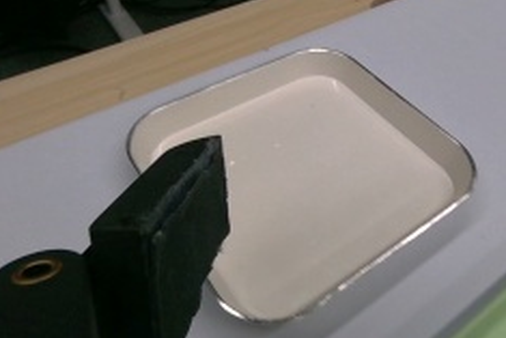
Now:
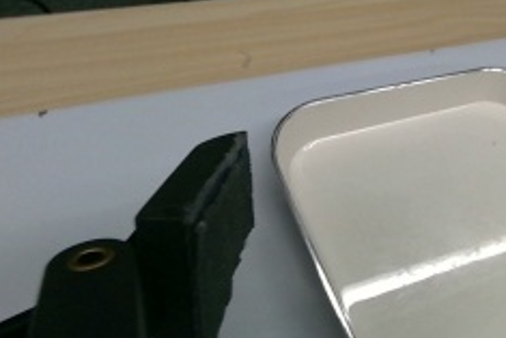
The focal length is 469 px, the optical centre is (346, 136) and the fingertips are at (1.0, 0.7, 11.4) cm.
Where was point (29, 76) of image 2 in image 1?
out of view
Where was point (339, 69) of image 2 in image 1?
[188, 81]
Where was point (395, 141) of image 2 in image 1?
[233, 122]
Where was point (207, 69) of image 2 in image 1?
[90, 108]
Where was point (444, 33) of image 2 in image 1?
[287, 32]
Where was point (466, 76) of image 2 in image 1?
[281, 61]
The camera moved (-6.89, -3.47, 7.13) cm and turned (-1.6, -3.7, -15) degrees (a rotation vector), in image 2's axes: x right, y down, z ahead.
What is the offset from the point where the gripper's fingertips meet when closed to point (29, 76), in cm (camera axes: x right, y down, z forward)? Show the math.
Match in image 1: out of view, so can't triangulate
Depth by eye ≈ 23.5 cm
Right of the camera ≈ -16.1 cm
Down from the camera ≈ -3.0 cm
From the fingertips = (right, down, depth) - fingertips = (-16.1, -3.0, 23.5) - (1.0, 0.7, 11.4) = (-17.1, -3.7, 12.1) cm
Between the fingers? no
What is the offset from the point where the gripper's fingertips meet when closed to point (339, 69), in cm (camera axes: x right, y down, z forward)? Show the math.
Match in image 1: (188, 81)
Lens distortion: small
With the camera's turn undone = (188, 81) rotated by (1.6, 3.7, 15) degrees = (241, 34)
Disparity in x = 241 - 339 = -98 px
Pixels from centre = 241 - 346 = -105 px
Depth = (focal length · move right - pixels from centre · move ahead) / disparity = (469 · (-6.89) - (-105) · 7.13) / (-98) = (-3231.41 - (-748.65)) / (-98) = -2482.76 / (-98) = 25.3 cm
Right of the camera = (x - centre x) · depth / focal length = (339 - 346) · 25.3 / 469 = -0.4 cm
Down from the camera = (y - centre y) · depth / focal length = (69 - 136) · 25.3 / 469 = -3.6 cm
From the fingertips = (right, down, depth) - fingertips = (-0.4, -3.6, 25.3) - (1.0, 0.7, 11.4) = (-1.4, -4.3, 13.9) cm
Between the fingers? no
